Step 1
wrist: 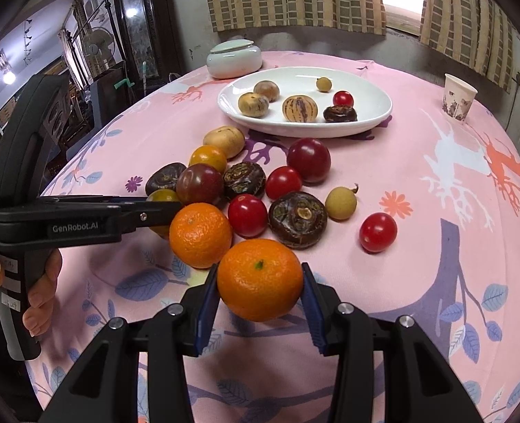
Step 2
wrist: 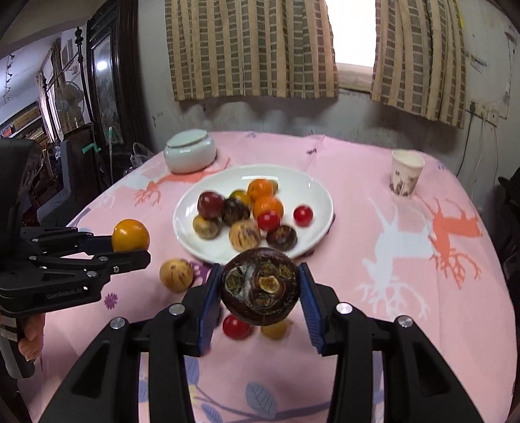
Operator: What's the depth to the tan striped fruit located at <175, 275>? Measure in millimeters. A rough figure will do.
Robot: 238
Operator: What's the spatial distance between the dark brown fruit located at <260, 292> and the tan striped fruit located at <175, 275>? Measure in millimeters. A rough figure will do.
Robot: 179
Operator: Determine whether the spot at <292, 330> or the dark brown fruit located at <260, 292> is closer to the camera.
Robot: dark brown fruit located at <260, 292>
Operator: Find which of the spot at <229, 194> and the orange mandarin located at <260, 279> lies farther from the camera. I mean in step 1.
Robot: spot at <229, 194>
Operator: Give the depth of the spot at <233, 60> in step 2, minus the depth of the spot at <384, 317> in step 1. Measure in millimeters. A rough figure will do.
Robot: 782
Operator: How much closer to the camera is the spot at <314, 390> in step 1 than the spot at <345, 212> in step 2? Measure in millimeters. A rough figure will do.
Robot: 253
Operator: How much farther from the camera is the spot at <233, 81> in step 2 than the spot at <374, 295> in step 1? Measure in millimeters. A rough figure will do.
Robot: 843
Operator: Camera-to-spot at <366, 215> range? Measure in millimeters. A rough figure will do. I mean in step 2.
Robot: 332
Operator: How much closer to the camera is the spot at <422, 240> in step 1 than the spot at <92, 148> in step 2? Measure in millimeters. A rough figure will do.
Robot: 1178
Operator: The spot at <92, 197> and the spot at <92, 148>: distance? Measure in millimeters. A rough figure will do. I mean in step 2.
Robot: 450
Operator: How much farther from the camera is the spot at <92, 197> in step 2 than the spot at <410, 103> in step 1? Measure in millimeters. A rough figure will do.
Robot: 1212
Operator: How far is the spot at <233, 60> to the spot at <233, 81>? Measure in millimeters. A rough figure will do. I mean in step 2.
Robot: 126
